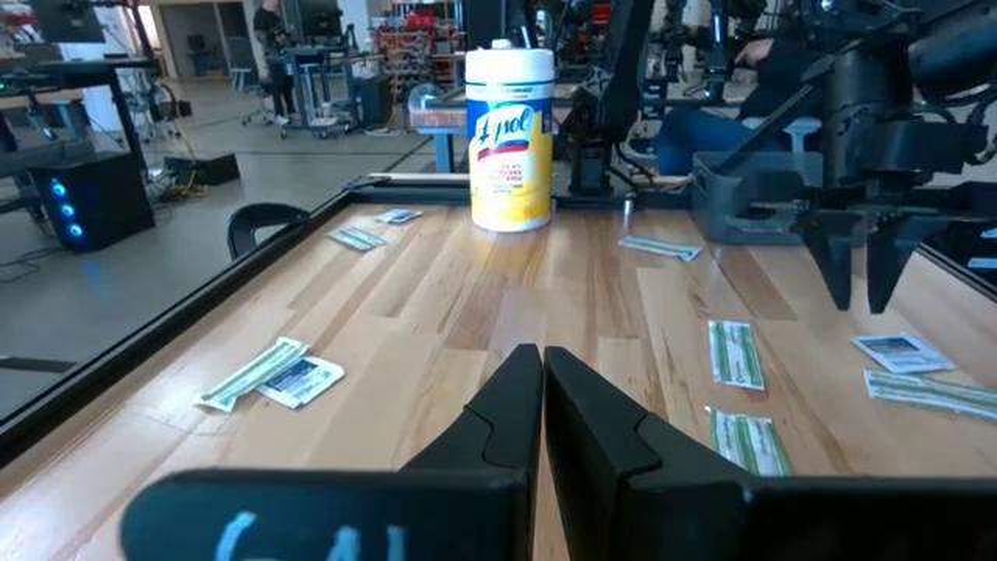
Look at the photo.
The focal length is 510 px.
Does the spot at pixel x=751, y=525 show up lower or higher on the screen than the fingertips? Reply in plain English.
In the picture, the spot at pixel x=751, y=525 appears lower than the fingertips.
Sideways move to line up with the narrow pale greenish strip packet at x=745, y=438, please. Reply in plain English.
In the left-right direction, the narrow pale greenish strip packet at x=745, y=438 is displaced from the claw by 0.14 m to the right.
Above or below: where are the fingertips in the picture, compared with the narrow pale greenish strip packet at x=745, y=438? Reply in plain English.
The fingertips appear above the narrow pale greenish strip packet at x=745, y=438 in the picture.
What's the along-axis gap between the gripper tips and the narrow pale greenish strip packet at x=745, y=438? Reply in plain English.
For the fingertips to be even with the narrow pale greenish strip packet at x=745, y=438, the arm must advance 0.17 m.
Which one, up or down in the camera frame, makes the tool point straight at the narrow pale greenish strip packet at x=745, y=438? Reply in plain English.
For the fingers to point right at the narrow pale greenish strip packet at x=745, y=438, the wrist-cam view says move down.
